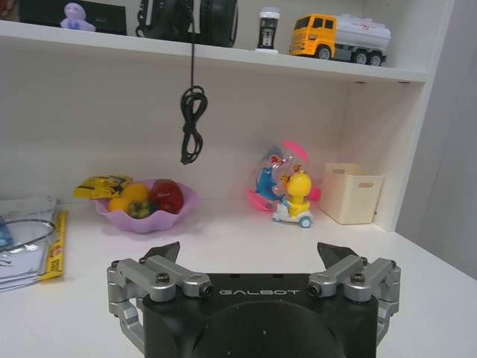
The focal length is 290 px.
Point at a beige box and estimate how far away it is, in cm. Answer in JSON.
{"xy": [358, 194], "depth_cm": 65.4}
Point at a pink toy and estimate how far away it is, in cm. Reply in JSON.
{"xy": [296, 150], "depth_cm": 68.4}
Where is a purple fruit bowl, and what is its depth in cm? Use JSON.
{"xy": [145, 201], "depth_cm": 56.0}
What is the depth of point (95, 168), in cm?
67.2
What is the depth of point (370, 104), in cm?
70.5
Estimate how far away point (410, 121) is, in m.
0.601
